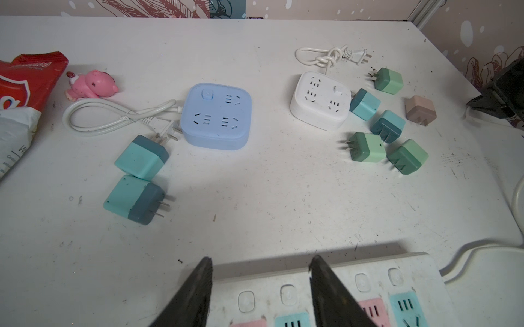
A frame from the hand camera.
Operator: which one closer to gripper, the pink toy at pixel (92, 84) or the power strip at pixel (411, 277)?
1) the pink toy
2) the power strip
Robot: 2
